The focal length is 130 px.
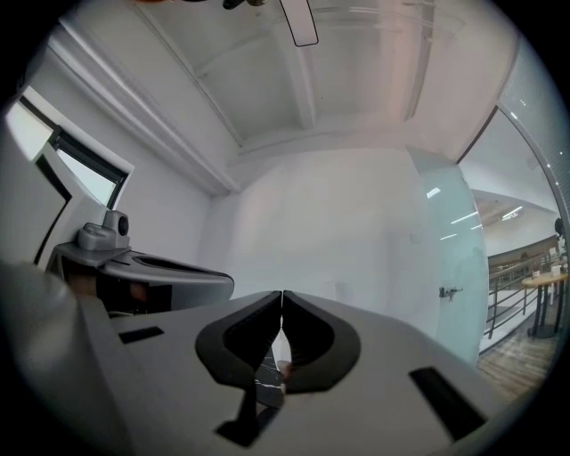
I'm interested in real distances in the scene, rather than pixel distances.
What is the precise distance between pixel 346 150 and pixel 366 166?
1.081ft

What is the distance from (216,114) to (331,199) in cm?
236.0

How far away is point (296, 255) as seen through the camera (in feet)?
3.875

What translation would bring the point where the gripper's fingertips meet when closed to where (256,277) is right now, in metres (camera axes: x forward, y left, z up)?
(1.118, 0.273, -0.440)

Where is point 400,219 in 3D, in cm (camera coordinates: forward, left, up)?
(98.6, -102.9, 5.8)

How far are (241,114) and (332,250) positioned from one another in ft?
8.426

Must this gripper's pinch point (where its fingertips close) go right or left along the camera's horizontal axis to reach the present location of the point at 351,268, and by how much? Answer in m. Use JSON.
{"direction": "right", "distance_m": 0.545}

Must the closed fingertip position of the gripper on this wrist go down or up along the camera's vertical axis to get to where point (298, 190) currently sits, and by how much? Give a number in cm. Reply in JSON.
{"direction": "up", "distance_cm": 43.4}

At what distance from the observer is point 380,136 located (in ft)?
4.822

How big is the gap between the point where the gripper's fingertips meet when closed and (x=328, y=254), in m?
1.077

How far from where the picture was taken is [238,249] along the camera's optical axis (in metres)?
1.385

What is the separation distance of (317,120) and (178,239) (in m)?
2.672

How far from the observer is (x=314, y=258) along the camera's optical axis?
3.679ft

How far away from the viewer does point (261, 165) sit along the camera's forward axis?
1710mm

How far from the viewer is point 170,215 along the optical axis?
4.180 ft

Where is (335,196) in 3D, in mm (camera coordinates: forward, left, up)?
(1247, -487, 289)

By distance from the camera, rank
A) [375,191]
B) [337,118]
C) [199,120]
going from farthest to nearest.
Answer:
1. [337,118]
2. [199,120]
3. [375,191]

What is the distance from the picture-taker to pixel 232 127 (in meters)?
2.025

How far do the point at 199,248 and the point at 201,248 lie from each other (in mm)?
35

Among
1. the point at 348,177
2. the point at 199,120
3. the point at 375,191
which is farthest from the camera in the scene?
the point at 199,120

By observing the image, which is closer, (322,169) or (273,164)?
(322,169)

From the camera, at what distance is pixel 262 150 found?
2017 mm

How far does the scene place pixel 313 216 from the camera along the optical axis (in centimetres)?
124.8

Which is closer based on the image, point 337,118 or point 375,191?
point 375,191

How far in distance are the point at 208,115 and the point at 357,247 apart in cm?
273.0

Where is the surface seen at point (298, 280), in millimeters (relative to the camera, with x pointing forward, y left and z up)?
(1101, -116, -464)

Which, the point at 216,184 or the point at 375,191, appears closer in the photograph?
the point at 375,191
